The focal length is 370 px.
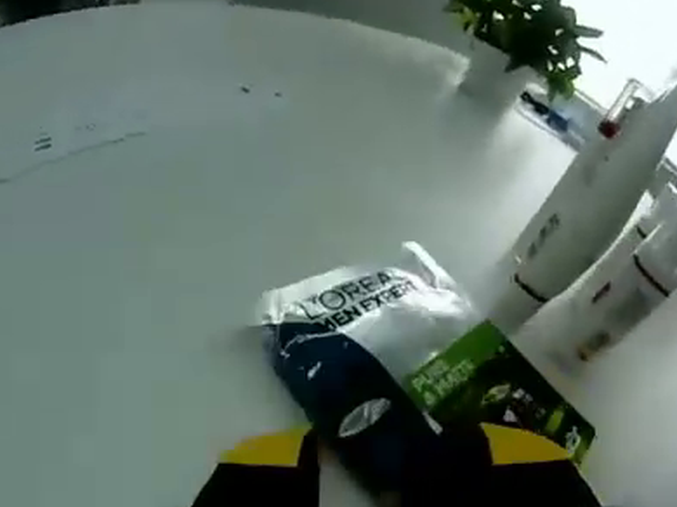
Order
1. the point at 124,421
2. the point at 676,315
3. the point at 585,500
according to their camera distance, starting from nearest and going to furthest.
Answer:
1. the point at 585,500
2. the point at 124,421
3. the point at 676,315

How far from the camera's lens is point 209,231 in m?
0.183

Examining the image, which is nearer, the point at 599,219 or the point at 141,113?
the point at 599,219

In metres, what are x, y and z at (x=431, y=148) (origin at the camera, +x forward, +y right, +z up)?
(0.366, 0.095, 0.111)

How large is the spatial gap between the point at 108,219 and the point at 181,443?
12.0 centimetres

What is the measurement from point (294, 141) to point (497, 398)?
23.0 cm

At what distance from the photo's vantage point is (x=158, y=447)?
0.103 meters

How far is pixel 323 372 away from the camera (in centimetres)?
13.3

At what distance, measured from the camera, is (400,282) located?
190 mm

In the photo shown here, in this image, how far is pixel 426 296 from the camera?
18.8 cm

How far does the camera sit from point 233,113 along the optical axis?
286 mm

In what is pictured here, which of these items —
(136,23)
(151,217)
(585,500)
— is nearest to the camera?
(585,500)

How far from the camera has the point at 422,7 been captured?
1861mm

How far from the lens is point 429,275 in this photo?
0.677 ft

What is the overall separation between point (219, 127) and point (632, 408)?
366 millimetres

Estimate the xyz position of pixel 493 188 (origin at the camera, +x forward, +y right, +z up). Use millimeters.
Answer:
(347, 157, 68)

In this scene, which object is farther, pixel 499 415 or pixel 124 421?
pixel 499 415

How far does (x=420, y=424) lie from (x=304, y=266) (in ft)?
0.314

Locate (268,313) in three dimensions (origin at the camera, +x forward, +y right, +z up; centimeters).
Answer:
(15.6, -3.1, -2.6)

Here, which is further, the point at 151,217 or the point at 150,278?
the point at 151,217

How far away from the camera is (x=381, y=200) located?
254mm

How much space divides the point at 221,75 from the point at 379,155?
0.194m

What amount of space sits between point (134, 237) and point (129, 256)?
13 mm
